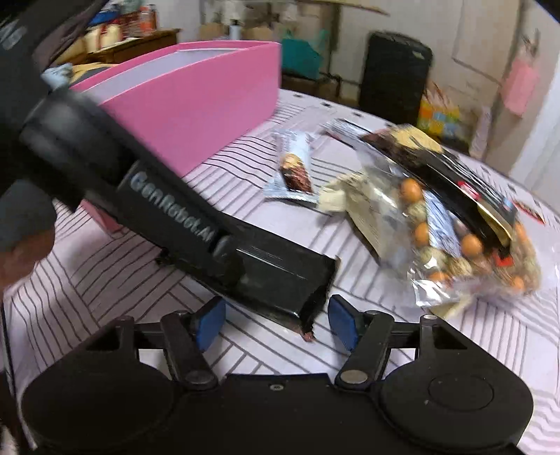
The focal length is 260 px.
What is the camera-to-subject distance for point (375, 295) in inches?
6.46

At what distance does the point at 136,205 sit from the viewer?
64mm

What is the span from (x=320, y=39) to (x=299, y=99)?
3.835ft

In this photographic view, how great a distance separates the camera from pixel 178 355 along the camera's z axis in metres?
0.07

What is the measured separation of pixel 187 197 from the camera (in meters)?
0.07

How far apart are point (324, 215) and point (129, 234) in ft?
0.54

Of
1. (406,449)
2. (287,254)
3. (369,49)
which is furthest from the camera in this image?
(369,49)

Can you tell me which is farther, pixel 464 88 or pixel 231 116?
pixel 464 88

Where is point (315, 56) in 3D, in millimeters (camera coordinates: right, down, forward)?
(220, -1047, 1177)

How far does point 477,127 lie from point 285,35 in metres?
1.25

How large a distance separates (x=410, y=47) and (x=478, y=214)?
1.34m

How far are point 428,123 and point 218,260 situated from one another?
5.361 feet

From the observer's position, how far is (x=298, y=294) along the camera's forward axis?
5.86 inches

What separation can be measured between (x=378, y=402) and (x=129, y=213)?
7.9 cm

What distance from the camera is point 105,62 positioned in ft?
2.51

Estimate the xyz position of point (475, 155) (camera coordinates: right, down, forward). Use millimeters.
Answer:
(1197, -526, 1167)

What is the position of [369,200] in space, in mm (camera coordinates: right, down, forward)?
(64, -30, 171)

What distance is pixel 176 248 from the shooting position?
7.9cm

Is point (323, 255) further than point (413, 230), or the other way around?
point (323, 255)

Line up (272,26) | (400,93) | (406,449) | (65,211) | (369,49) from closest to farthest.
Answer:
(406,449)
(65,211)
(272,26)
(369,49)
(400,93)

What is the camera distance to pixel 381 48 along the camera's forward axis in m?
0.98

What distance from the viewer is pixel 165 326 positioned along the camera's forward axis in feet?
0.28
